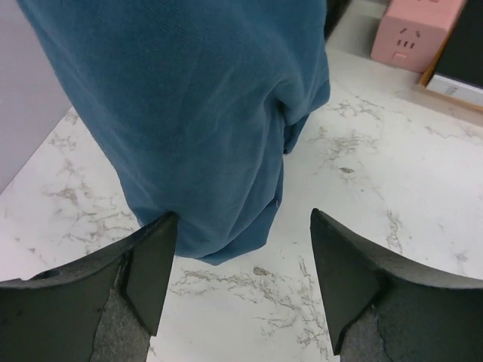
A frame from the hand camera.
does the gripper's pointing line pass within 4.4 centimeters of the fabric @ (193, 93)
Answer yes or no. no
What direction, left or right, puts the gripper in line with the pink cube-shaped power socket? right
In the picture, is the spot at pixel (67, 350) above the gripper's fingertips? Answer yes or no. no
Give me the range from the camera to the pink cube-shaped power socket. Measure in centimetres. 26.9 centimeters
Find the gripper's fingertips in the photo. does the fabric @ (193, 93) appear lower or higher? higher
